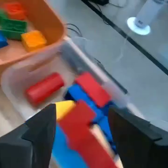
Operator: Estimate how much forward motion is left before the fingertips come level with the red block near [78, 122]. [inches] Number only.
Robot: 2.6
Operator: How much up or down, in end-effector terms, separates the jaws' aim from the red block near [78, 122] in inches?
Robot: down by 2.2
